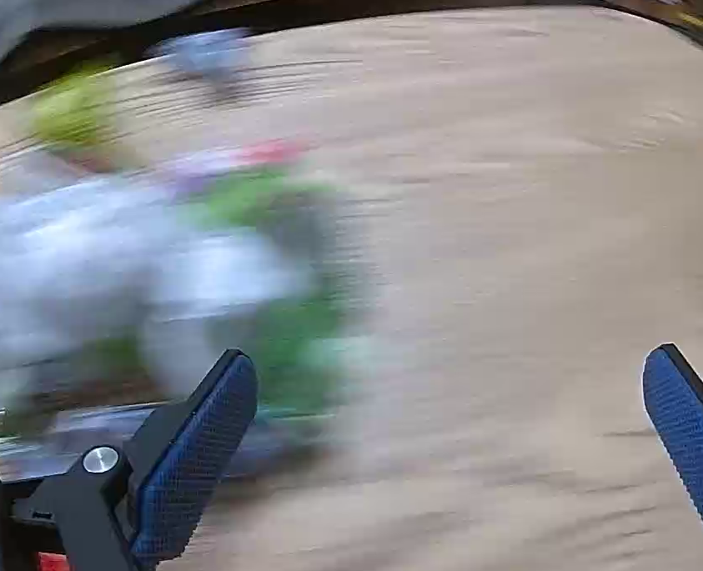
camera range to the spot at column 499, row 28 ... 41.1 centimeters.
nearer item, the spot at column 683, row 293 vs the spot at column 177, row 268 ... The spot at column 177, row 268.
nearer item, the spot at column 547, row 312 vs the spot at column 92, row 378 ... The spot at column 92, row 378.
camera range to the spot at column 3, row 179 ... 30.5 centimeters.
